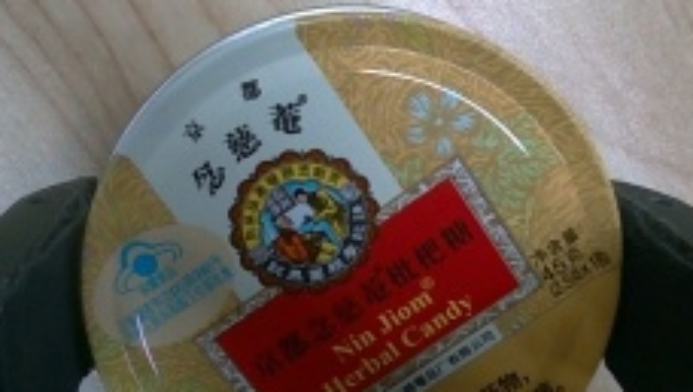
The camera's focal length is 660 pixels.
What's the z-distance of the spot at pixel (x=41, y=98) from the camera? Give it in centimetres.
9.5 cm
Give me the depth of the spot at pixel (x=472, y=357). Give it in centimetres.
7.6 cm
From this vantage point, how far off is the spot at pixel (x=244, y=308)? Give it in centimetres.
7.1 cm
what depth is the spot at pixel (x=648, y=232) at
Give it in centimetres.
8.2 cm
Find the depth of the spot at pixel (x=278, y=98). Give it in centimetres.
6.7 cm
